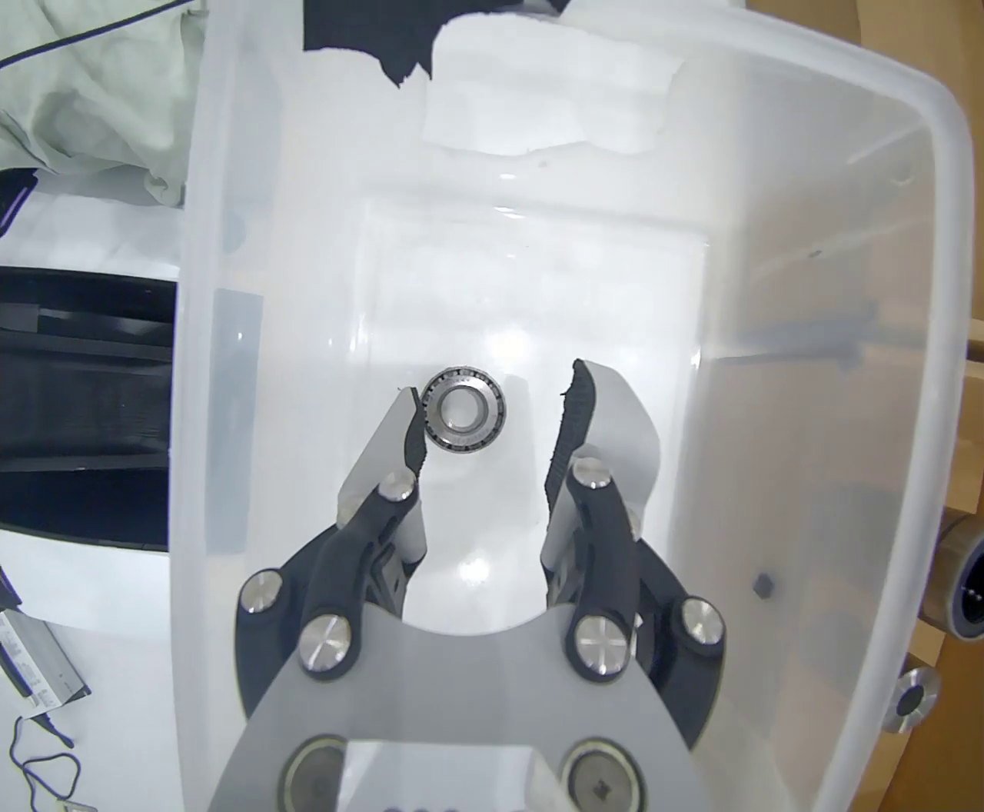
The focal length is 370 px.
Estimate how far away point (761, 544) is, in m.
0.14
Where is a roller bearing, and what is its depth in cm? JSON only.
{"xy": [465, 416], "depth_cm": 16.5}
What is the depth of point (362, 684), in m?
0.05
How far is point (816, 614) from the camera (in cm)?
10.9
